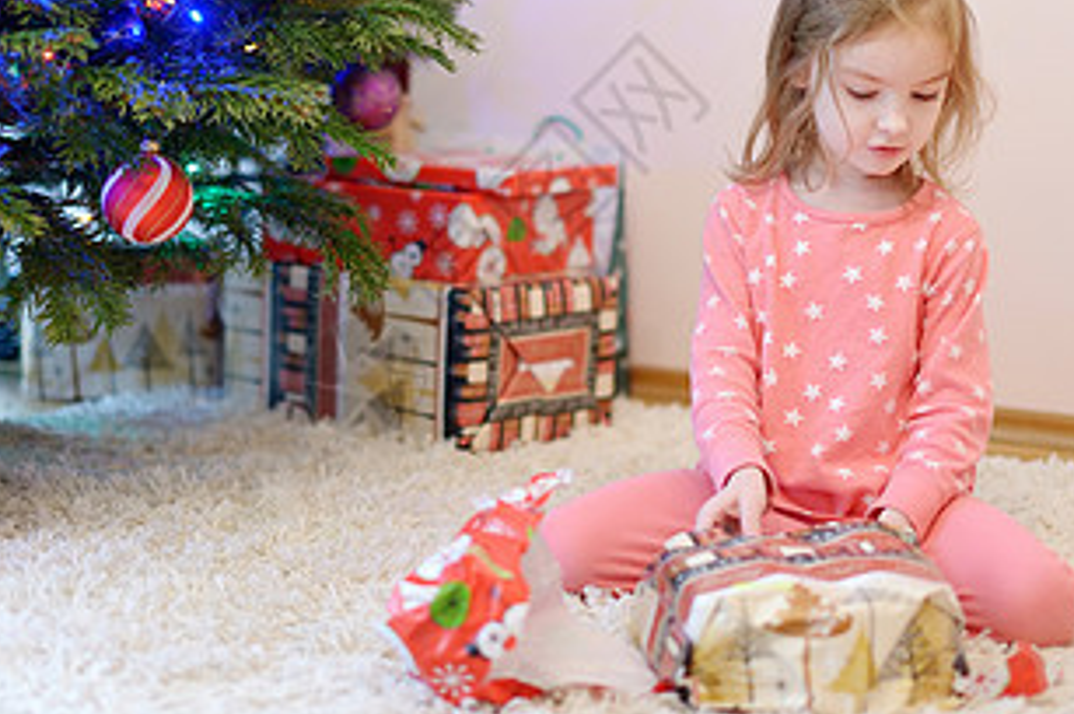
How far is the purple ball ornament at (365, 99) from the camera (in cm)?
181.3
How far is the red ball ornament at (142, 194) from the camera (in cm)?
134.5
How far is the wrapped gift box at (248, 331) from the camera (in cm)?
192.9
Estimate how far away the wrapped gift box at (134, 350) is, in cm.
198.1
